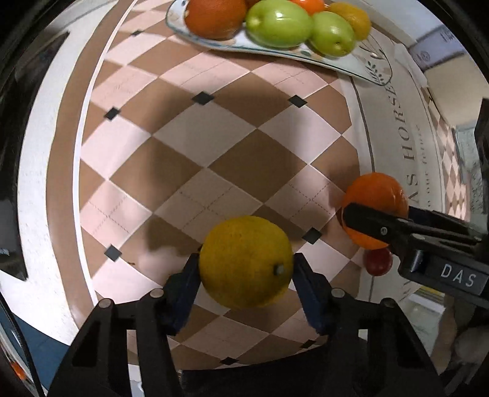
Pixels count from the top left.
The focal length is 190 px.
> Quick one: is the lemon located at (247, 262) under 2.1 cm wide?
no
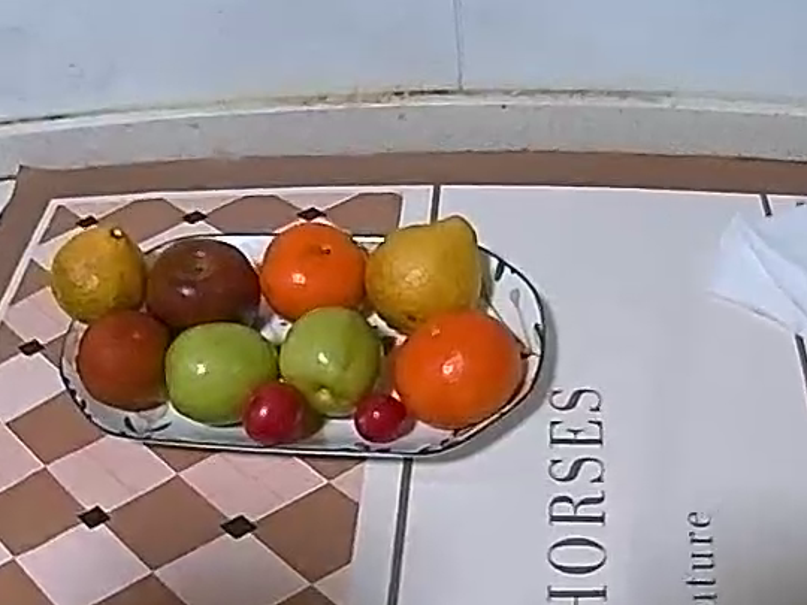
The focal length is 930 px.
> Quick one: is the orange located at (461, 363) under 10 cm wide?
yes
